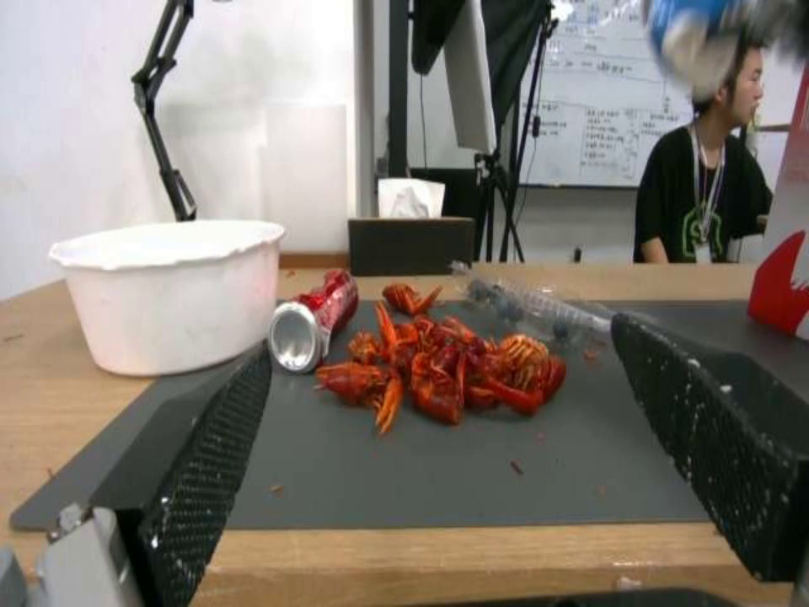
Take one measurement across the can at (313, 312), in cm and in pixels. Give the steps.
True span ~ 12.4 cm
Endpoints: (279, 365), (342, 270)
Span in pixels = sqrt((342 - 279)**2 + (365 - 270)**2) = 114 px
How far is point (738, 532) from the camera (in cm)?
7.7
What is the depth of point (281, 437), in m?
0.317
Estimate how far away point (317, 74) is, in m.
0.782
